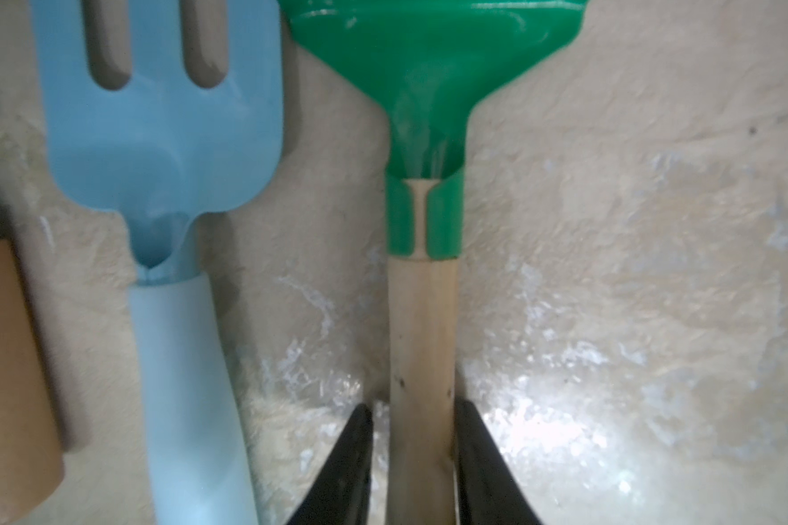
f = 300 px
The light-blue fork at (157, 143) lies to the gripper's left.
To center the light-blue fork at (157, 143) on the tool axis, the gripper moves 6.9 cm to the left and 7.6 cm up.
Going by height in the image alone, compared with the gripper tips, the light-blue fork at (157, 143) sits higher.
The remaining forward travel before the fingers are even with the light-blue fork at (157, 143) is 2.1 cm.
